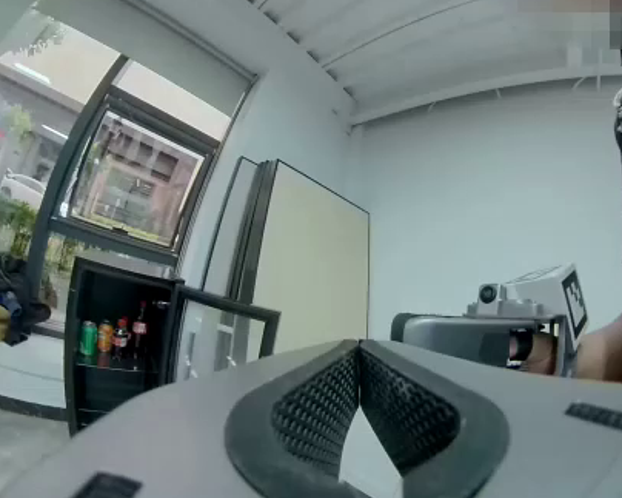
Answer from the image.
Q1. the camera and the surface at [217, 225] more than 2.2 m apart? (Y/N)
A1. N

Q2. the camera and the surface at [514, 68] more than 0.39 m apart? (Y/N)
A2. Y

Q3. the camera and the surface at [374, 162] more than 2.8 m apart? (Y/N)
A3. N

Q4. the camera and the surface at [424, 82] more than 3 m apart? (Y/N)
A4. N

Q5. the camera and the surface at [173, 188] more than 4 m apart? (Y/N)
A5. N

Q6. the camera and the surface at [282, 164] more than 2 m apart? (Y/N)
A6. N

